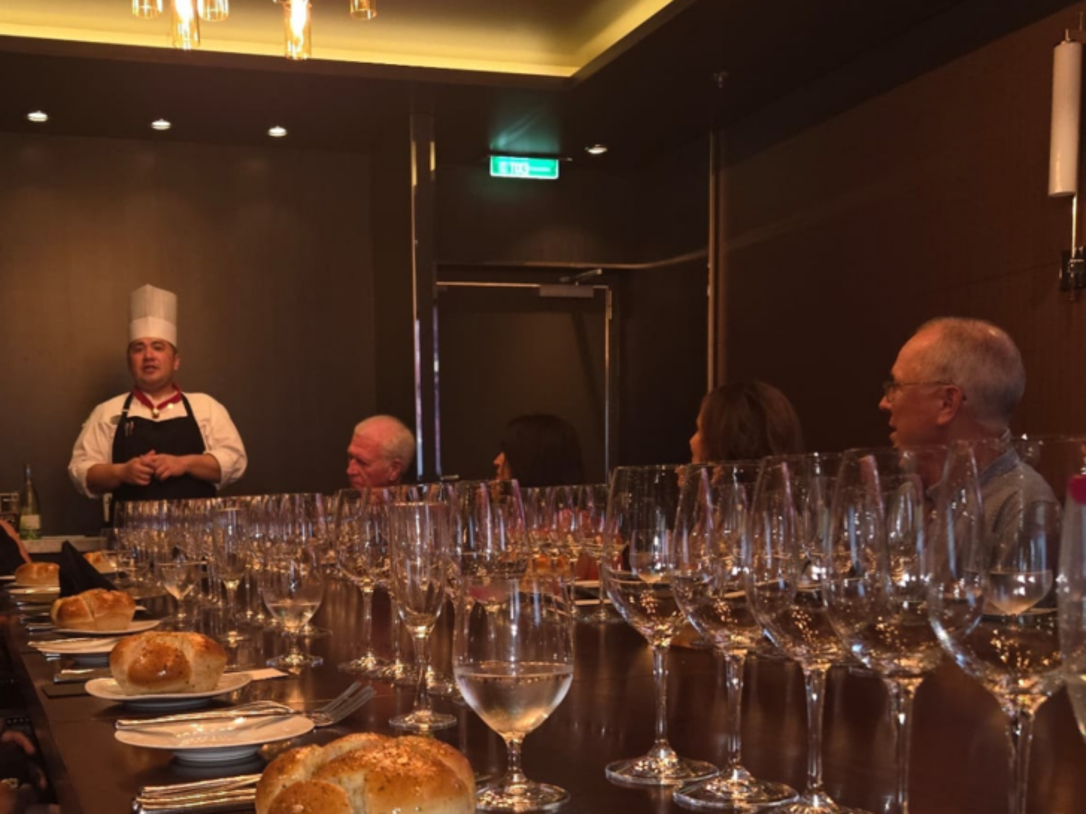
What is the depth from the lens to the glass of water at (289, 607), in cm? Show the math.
Edge pixels: (292, 544), (292, 673)
Physical size across the line of sight ~ 17.3 cm
Apparent size = 673 - 544 = 129 px
Focal length ~ 1260 px
Distance = focal length * physical size / apparent size = 1260 * 17.3 / 129 = 169.0 cm
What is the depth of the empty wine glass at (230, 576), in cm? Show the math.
Edge pixels: (226, 506), (235, 647)
Physical size across the line of sight ~ 22.4 cm
Apparent size = sqrt((235 - 226)**2 + (647 - 506)**2) = 141 px
Distance = focal length * physical size / apparent size = 1260 * 22.4 / 141 = 200.2 cm
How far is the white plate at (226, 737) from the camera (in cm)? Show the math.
Edge pixels: (119, 741), (314, 727)
Physical size across the line of sight ~ 18.1 cm
Apparent size = sqrt((314 - 119)**2 + (741 - 727)**2) = 196 px
Distance = focal length * physical size / apparent size = 1260 * 18.1 / 196 = 116.4 cm
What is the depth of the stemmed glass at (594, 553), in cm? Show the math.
Edge pixels: (588, 484), (601, 624)
Physical size across the line of sight ~ 22.1 cm
Apparent size = sqrt((601 - 588)**2 + (624 - 484)**2) = 141 px
Distance = focal length * physical size / apparent size = 1260 * 22.1 / 141 = 197.5 cm
